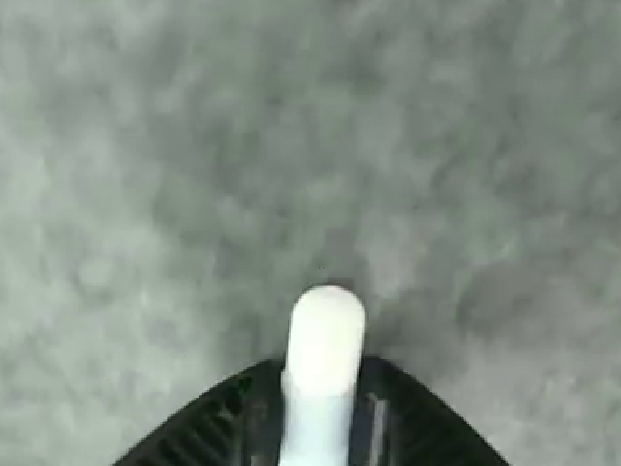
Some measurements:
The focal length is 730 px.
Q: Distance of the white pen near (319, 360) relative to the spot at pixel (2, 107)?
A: Straight line: 58 mm.
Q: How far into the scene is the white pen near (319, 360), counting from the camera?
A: The depth is 110 mm.
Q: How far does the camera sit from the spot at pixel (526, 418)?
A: It's 122 mm away.
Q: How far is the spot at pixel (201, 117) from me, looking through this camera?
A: 106 mm from the camera.
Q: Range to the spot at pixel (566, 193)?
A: The depth is 106 mm.
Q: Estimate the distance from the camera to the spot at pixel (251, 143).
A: The depth is 107 mm.
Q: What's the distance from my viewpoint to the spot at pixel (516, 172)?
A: About 105 mm from the camera.
